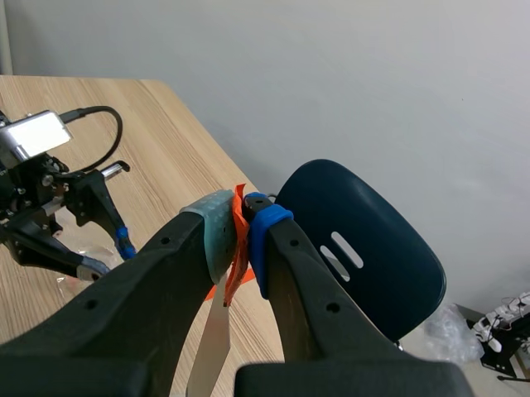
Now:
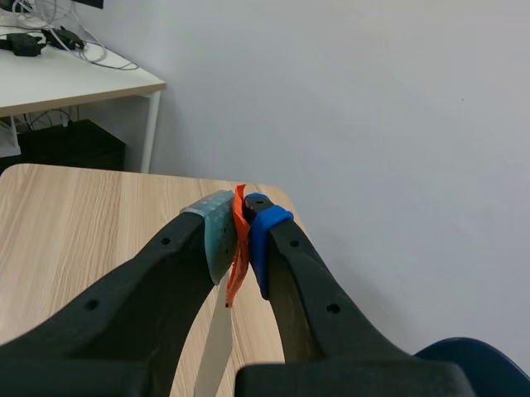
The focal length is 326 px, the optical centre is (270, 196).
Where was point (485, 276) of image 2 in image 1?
[338, 134]
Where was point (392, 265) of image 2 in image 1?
[272, 141]
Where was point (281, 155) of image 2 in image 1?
[158, 56]
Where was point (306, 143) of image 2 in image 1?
[179, 41]
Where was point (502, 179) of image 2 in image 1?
[338, 51]
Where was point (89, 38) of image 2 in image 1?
out of view
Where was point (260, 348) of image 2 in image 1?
[168, 188]
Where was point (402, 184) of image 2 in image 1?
[267, 68]
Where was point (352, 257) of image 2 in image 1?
[239, 142]
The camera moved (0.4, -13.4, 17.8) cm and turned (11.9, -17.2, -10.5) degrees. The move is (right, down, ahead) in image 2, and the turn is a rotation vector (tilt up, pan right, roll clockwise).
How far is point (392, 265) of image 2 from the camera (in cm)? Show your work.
Same point in image 1: (272, 141)
Lens distortion: small
Without the rotation = (272, 141) rotated by (-11.9, 17.2, 10.5) degrees = (376, 219)
Disparity in y = 219 - 265 = -46 px
Pixels from centre = 219 - 196 = 23 px
Depth = (focal length * move down - pixels from centre * move ahead) / disparity = (326 * (-13.4) - 23 * 17.8) / (-46) = (-4368.4 - 409.4) / (-46) = -4777.8 / (-46) = 103.9 cm
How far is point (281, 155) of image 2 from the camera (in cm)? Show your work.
Same point in image 1: (158, 56)
Lens distortion: small
Without the rotation = (158, 56) rotated by (-11.9, 17.2, 10.5) degrees = (282, 127)
Disparity in y = 127 - 155 = -28 px
Pixels from centre = 127 - 196 = -69 px
Depth = (focal length * move down - pixels from centre * move ahead) / disparity = (326 * (-13.4) - (-69) * 17.8) / (-28) = (-4368.4 - (-1228.2)) / (-28) = -3140.2 / (-28) = 112.1 cm
